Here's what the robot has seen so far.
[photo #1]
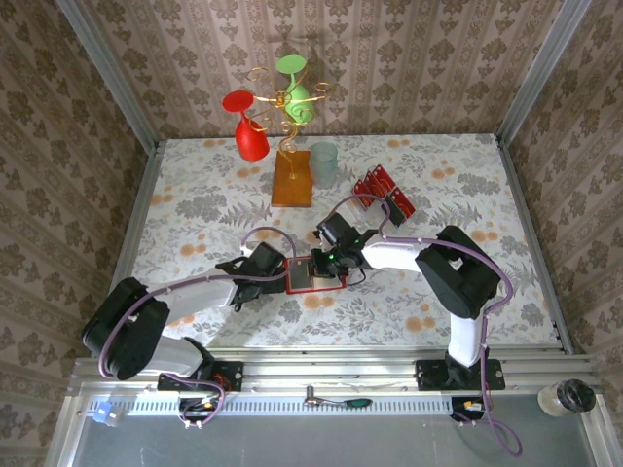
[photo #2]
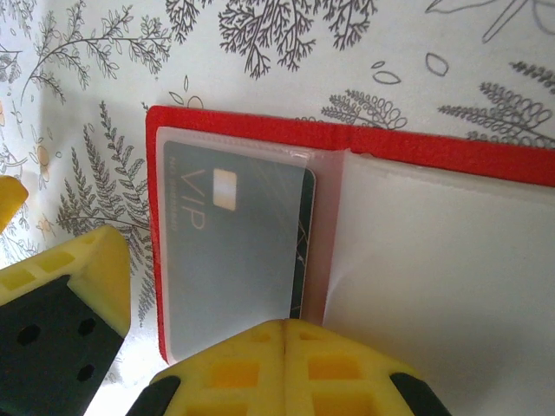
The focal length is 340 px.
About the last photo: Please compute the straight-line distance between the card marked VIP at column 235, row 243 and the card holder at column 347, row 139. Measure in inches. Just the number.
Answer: 1.9
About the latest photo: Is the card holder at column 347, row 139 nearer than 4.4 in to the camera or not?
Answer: yes
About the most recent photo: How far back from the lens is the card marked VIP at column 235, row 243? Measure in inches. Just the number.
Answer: 4.2
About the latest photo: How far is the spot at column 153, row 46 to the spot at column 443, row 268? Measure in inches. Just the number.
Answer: 4.4
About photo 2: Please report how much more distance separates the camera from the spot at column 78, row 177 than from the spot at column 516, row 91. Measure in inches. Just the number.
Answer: 4.1
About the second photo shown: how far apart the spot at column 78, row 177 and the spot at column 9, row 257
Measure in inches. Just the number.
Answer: 6.0
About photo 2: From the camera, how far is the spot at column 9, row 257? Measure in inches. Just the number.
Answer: 10.1
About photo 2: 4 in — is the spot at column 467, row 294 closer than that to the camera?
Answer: yes
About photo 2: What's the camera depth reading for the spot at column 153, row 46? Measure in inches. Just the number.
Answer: 4.5
